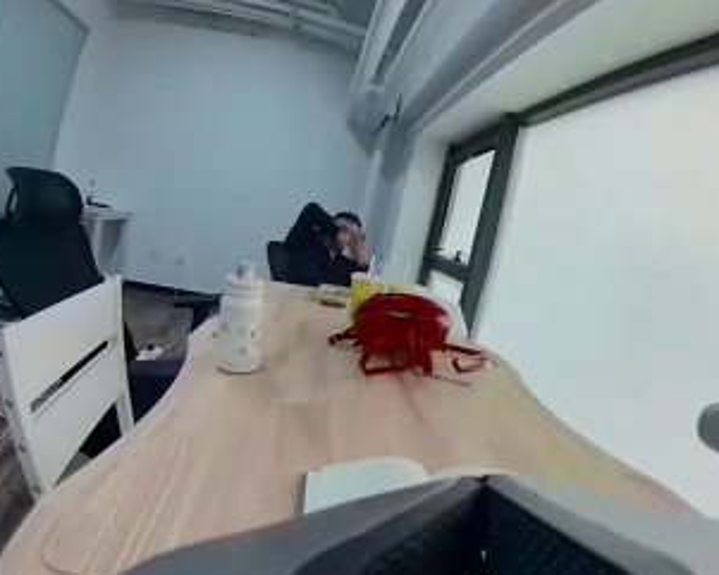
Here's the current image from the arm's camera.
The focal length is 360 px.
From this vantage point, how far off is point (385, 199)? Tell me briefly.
Relative to the camera, point (385, 199) sits at a depth of 3.15 meters.
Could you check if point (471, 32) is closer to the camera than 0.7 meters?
no
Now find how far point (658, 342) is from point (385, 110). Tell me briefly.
The direct distance between point (385, 110) and point (658, 342) works out to 2.74 meters.
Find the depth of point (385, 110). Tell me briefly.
Point (385, 110) has a depth from the camera of 2.85 meters.
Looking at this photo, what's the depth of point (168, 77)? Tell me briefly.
From the viewpoint of this photo, point (168, 77) is 3.18 meters away.
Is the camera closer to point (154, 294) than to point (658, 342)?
no
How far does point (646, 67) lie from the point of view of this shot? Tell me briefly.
The camera is separated from point (646, 67) by 0.78 meters.
